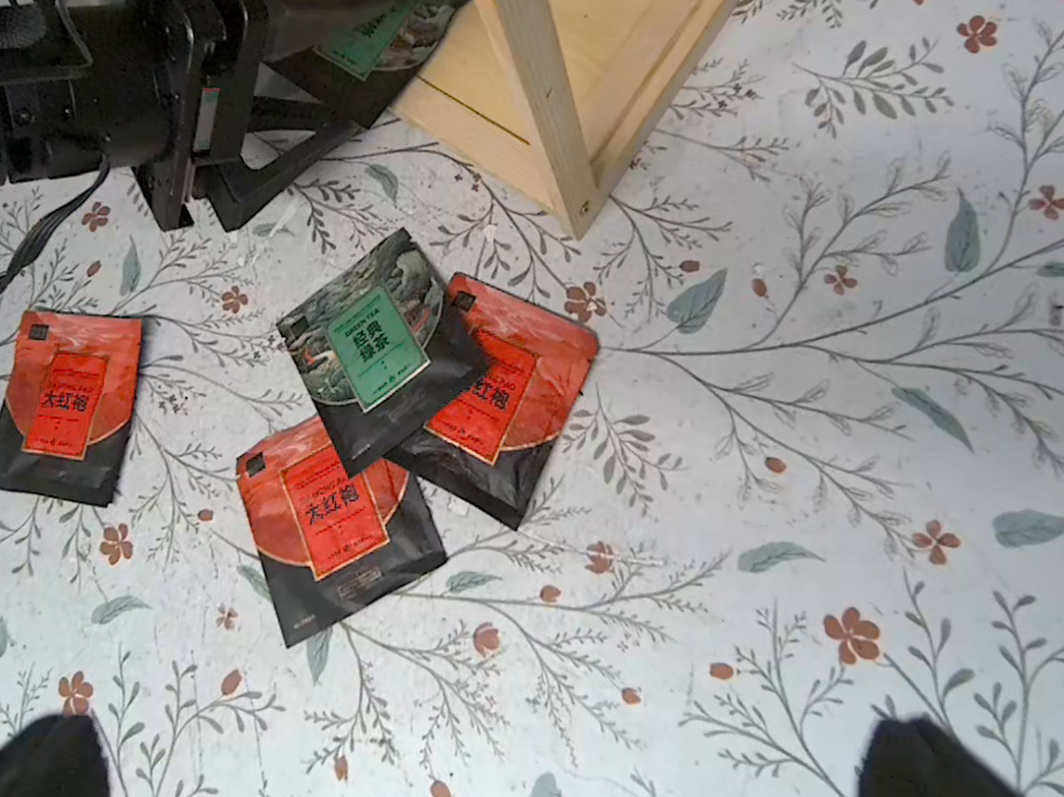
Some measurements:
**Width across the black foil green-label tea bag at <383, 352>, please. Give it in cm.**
Roughly 7.6 centimetres

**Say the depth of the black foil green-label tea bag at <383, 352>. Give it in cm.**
Roughly 38.8 centimetres

